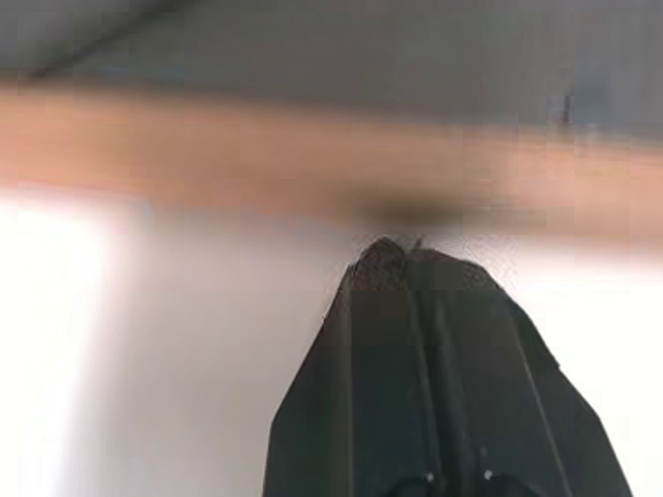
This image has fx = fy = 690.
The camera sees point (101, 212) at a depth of 10.5 cm.
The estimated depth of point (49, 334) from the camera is 11.0 cm.
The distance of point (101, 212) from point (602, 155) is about 7.1 cm.
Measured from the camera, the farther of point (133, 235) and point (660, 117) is point (133, 235).
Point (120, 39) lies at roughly 8.5 cm from the camera.
